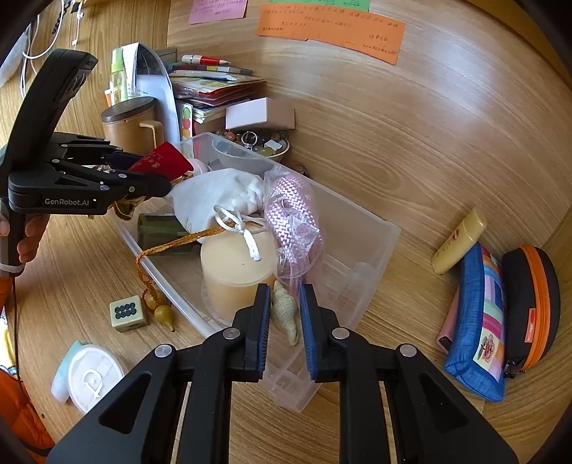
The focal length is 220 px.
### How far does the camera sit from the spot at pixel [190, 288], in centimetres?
19.1

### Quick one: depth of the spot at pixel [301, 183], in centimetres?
12.8

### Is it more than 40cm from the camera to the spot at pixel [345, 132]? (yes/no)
No

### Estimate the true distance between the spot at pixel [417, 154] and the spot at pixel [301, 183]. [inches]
7.9

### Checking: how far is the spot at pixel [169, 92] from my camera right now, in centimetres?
22.0

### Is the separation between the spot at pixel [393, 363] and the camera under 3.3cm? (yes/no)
No

